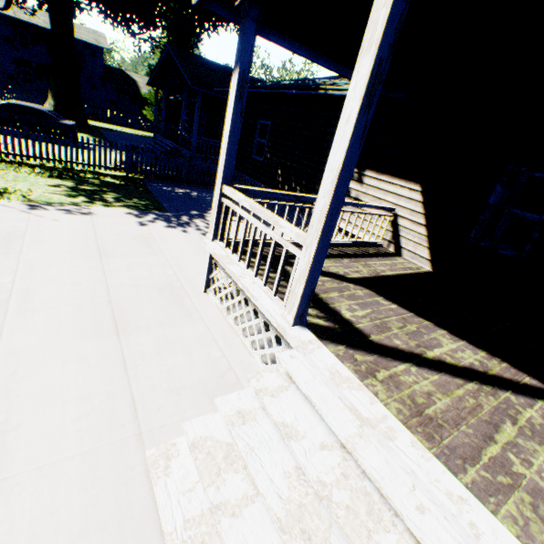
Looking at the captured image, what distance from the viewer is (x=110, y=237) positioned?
6878mm

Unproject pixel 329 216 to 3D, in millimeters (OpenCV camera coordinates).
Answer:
(577, -550, 2880)

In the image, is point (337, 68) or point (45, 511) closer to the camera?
point (45, 511)

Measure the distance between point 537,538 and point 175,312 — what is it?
4587 millimetres

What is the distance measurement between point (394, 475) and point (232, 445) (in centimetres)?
137

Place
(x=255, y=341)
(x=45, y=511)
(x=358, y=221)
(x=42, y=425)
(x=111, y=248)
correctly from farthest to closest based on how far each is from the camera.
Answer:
(x=358, y=221) > (x=111, y=248) > (x=255, y=341) > (x=42, y=425) > (x=45, y=511)

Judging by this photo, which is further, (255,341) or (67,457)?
(255,341)

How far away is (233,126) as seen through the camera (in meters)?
4.44

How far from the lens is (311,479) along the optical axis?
2.17m

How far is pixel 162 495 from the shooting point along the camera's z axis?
240cm

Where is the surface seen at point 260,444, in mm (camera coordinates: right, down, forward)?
(-96, 1482, 2532)

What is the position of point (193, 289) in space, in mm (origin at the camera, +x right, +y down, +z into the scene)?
(-1499, 338, 5652)

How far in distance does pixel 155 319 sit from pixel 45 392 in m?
1.67

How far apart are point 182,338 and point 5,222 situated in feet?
17.3

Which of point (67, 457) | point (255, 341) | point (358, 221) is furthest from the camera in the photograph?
point (358, 221)

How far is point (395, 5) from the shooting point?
219cm

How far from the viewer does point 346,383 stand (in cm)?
272

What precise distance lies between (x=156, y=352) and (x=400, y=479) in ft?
10.3

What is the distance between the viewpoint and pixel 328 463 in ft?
7.57

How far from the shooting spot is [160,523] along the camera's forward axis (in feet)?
7.79

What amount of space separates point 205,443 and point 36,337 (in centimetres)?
274

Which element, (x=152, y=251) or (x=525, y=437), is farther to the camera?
(x=152, y=251)

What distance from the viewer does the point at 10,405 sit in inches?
115
